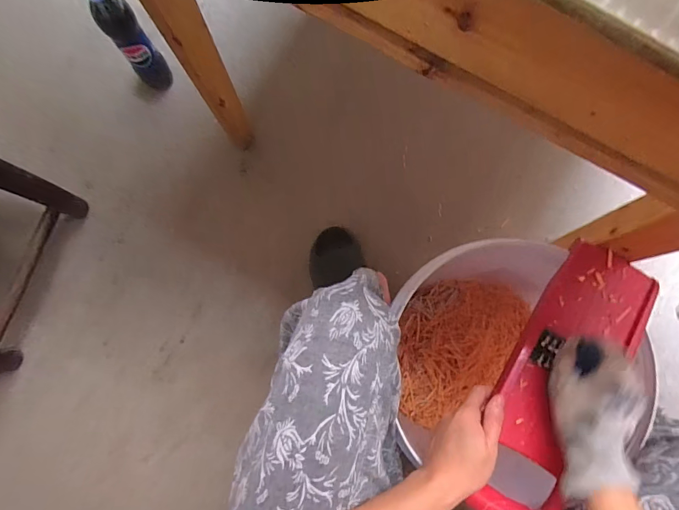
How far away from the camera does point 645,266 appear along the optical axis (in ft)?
2.515

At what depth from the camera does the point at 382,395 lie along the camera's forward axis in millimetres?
351

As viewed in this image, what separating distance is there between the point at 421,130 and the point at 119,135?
1.953 ft

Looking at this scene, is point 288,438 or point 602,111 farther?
point 288,438

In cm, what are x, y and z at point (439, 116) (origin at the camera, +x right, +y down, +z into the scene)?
(19.7, -26.4, 78.0)

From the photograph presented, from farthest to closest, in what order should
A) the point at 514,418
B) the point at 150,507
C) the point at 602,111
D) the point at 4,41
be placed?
1. the point at 4,41
2. the point at 150,507
3. the point at 514,418
4. the point at 602,111

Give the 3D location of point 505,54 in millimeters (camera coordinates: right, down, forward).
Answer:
(115, -136, 277)

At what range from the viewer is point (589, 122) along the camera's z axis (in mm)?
285

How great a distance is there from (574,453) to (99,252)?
32.42 inches

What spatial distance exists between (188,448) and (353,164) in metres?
0.633

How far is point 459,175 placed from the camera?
30.83 inches

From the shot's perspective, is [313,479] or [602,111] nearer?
[602,111]

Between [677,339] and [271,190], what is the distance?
0.863 meters

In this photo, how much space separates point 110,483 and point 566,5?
3.179ft

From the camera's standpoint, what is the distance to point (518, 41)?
265 mm

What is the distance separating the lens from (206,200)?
792 millimetres

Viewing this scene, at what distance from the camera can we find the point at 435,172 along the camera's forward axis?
31.14 inches

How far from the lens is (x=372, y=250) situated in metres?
0.803

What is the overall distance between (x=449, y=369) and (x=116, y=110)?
80.7 centimetres

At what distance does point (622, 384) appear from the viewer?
319 millimetres

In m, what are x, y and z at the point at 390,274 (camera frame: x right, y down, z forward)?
(0.105, 0.042, 0.785)

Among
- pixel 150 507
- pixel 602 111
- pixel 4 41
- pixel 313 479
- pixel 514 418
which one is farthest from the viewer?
pixel 4 41

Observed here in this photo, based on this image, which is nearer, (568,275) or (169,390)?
(568,275)
